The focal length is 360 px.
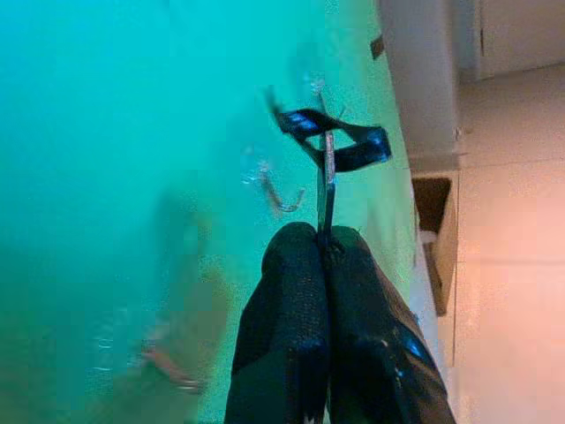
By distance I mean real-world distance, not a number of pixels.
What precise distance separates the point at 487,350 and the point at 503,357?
3.5cm

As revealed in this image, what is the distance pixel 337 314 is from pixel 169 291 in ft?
0.20

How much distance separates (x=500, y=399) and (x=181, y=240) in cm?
99.1

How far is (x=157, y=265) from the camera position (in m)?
0.10

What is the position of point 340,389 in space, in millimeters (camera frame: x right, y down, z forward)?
(10, 31, 63)

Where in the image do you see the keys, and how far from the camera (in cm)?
(330, 146), 9.6 cm

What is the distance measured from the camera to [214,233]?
12.6 cm

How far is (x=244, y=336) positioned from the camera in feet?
0.22

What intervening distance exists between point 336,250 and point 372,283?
0.01 meters

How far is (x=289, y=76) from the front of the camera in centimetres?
18.5

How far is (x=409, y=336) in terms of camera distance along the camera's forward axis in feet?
0.20

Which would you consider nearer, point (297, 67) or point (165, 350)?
point (165, 350)

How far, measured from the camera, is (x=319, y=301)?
0.218ft

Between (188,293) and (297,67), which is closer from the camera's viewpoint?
(188,293)

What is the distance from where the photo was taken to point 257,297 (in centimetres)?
7.1

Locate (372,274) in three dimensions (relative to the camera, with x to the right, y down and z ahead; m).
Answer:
(0.018, 0.013, 0.074)

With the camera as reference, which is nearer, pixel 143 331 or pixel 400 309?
pixel 400 309

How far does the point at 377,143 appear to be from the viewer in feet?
0.32
